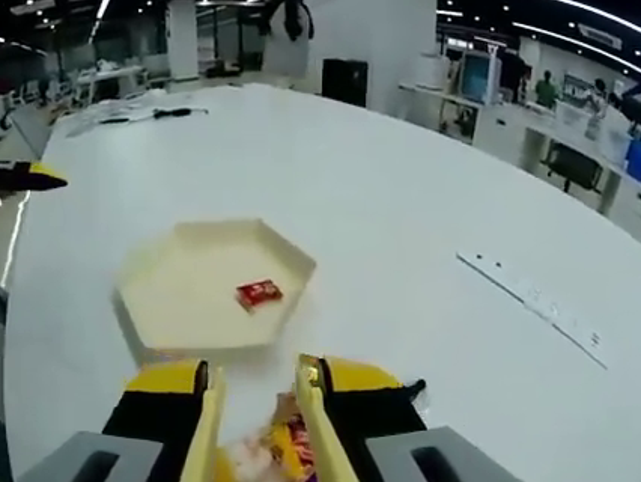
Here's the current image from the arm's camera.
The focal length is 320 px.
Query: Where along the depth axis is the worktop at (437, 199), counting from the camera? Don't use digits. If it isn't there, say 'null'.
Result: fifty-nine centimetres
